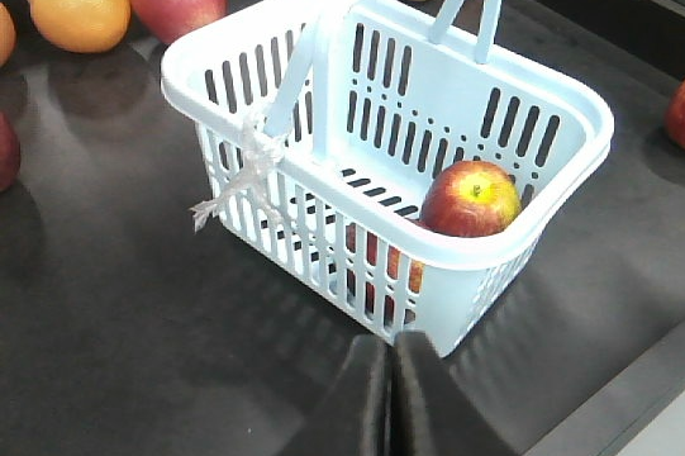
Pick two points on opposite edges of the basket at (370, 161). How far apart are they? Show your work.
Actual size ≈ 25.2 cm
Opposite edges: (242, 239), (536, 62)
Size in the image = √((536 - 242)² + (239 - 62)²) = 343 px
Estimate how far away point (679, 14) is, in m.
0.707
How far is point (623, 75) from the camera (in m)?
0.733
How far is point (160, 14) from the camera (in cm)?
64.3
